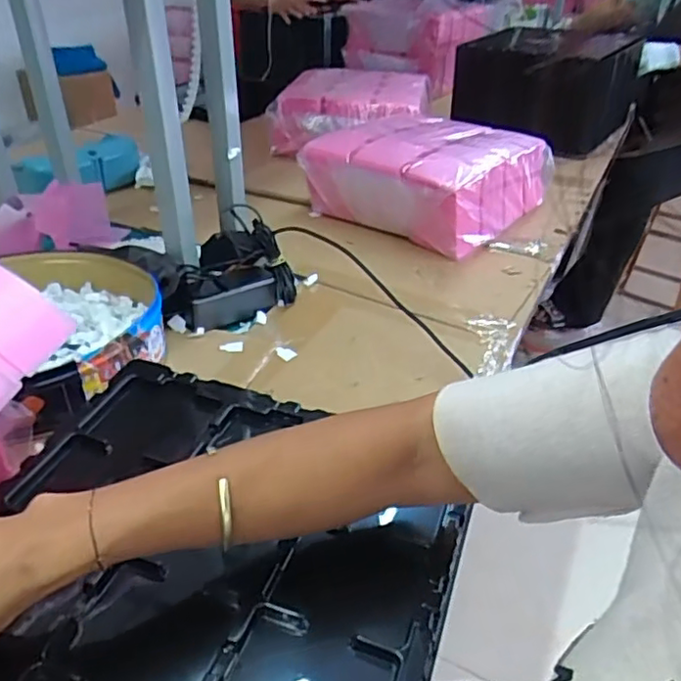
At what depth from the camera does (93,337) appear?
74.3 centimetres

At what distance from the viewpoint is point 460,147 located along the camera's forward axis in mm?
1018

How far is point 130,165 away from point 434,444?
100.7 cm

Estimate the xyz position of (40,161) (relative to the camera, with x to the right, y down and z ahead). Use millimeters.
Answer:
(-517, -308, 1089)

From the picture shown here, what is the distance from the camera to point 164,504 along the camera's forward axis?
1.191 ft

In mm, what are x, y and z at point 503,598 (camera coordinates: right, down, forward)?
(316, 501, 1227)

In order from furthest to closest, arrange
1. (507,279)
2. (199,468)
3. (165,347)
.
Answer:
1. (507,279)
2. (165,347)
3. (199,468)

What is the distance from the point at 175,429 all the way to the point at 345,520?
0.21 m

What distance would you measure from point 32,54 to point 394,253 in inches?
31.90

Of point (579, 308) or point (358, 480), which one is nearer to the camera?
point (358, 480)

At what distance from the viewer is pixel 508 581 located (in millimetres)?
1236

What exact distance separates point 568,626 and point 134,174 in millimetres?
1206

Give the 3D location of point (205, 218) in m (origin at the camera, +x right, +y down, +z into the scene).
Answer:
(-0.245, -0.222, 1.150)

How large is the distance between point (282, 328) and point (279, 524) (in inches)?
18.10

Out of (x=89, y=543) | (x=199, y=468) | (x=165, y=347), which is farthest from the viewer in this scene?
(x=165, y=347)

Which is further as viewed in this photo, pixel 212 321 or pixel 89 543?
pixel 212 321

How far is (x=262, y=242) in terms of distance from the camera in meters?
0.84

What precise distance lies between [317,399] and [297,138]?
0.76 metres

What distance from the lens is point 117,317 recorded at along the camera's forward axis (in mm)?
802

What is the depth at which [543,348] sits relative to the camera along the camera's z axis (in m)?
1.79

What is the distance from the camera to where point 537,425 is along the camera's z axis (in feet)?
1.11

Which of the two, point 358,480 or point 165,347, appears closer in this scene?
point 358,480

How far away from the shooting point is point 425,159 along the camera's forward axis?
0.96 metres
